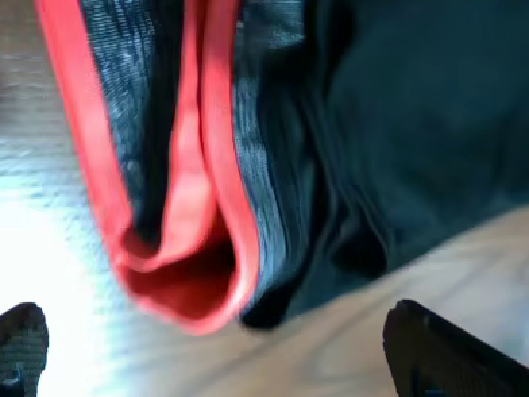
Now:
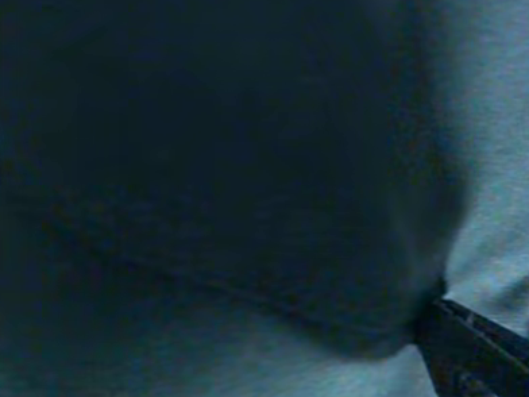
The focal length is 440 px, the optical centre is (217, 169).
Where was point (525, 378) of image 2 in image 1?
on the gripper
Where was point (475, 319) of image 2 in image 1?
on the gripper
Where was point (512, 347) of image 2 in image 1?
on the gripper
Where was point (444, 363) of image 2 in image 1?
on the gripper
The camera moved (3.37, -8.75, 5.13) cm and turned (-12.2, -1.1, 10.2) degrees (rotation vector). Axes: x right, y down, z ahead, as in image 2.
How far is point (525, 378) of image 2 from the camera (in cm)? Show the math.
Match in image 1: it moves with the camera, so can't triangulate
Depth by eye ≈ 6.3 cm
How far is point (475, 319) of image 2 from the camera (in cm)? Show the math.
Match in image 1: it moves with the camera, so can't triangulate
Depth by eye ≈ 7.9 cm
